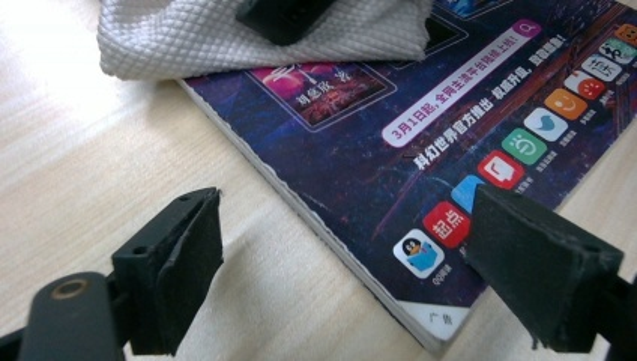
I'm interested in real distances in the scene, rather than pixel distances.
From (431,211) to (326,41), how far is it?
0.259ft

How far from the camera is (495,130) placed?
11.8cm

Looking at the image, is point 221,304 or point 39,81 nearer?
point 221,304

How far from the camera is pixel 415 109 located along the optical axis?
0.125 metres

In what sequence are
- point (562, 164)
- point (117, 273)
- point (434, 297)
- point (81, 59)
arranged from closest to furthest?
1. point (117, 273)
2. point (434, 297)
3. point (562, 164)
4. point (81, 59)

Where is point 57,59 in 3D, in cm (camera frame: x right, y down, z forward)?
(-12.5, -5.8, 15.5)

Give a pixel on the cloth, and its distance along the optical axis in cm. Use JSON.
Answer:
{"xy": [227, 36], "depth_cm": 13.0}

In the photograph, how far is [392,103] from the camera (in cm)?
12.7

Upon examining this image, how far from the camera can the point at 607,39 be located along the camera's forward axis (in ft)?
0.462

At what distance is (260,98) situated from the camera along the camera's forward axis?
12.8 cm

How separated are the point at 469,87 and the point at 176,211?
4.55 inches

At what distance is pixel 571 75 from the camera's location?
0.429ft

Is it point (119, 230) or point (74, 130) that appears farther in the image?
point (74, 130)

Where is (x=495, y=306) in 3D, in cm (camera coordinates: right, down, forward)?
(5.4, 3.9, 10.0)

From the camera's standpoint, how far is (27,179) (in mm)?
124

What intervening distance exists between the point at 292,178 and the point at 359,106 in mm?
40

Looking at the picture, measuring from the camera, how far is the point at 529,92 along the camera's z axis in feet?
0.416

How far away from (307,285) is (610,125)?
4.86 inches
